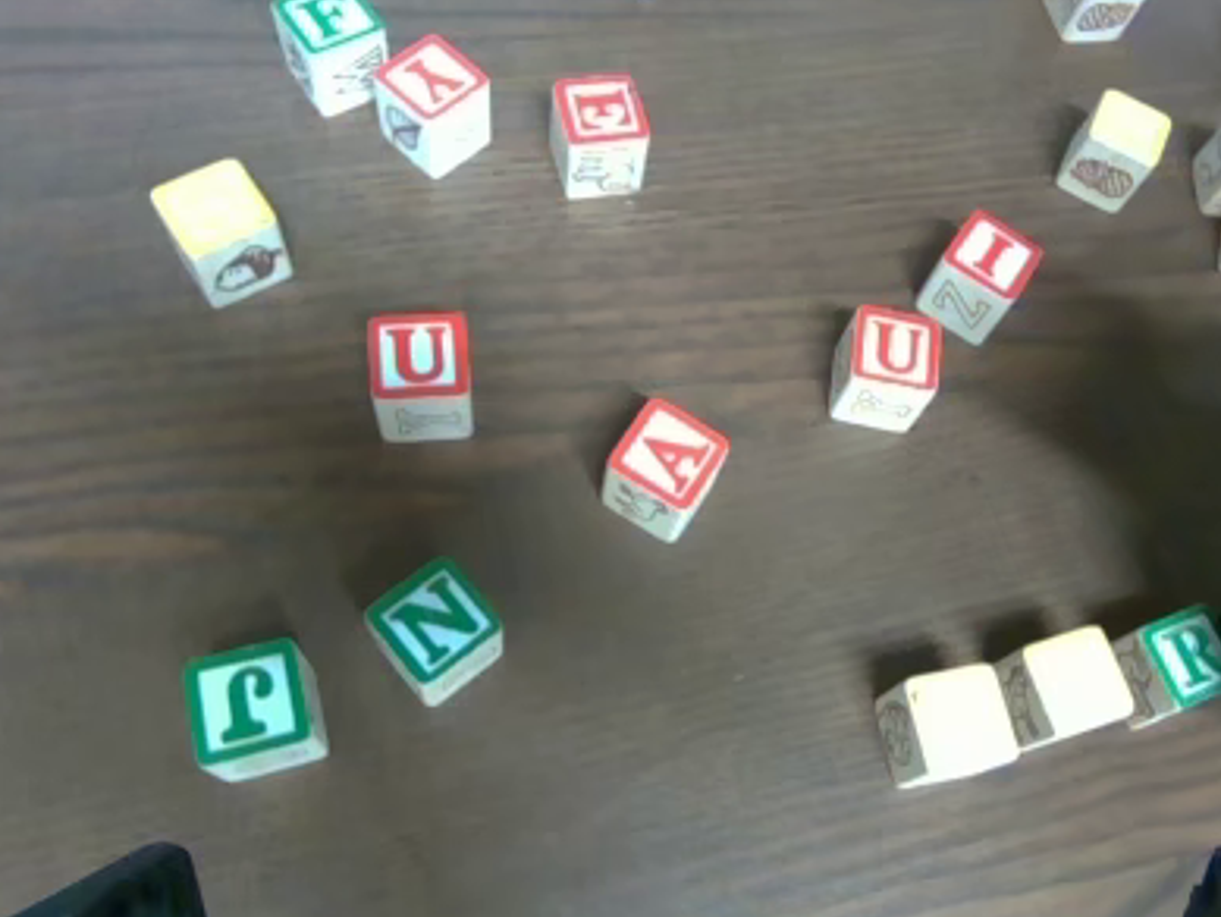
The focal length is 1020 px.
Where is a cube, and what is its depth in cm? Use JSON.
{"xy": [258, 720], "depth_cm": 27.1}
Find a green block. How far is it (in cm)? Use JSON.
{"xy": [434, 620], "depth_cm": 28.9}
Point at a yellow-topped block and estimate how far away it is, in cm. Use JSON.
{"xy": [211, 202], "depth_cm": 32.4}
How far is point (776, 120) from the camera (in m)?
0.414
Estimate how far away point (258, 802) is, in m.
0.291
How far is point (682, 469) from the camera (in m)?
0.315
